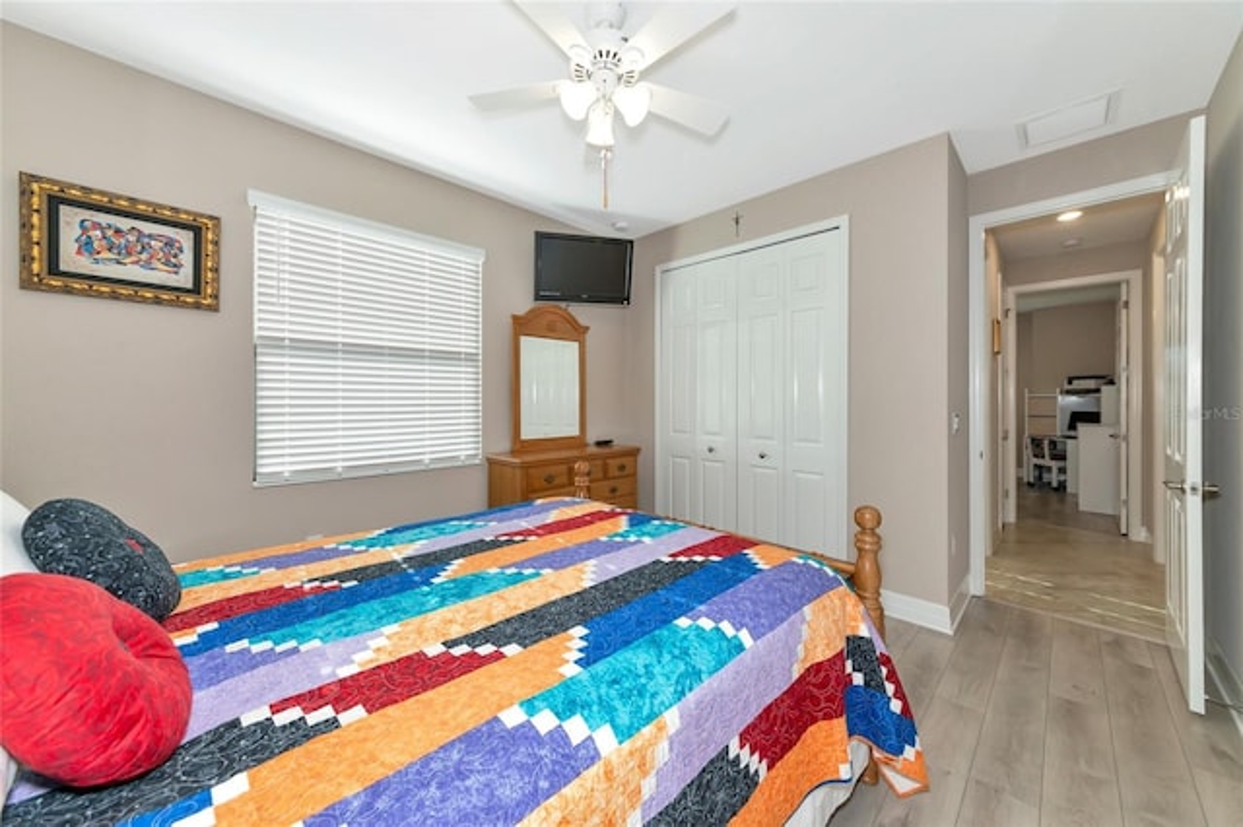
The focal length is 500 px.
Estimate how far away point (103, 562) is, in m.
1.095
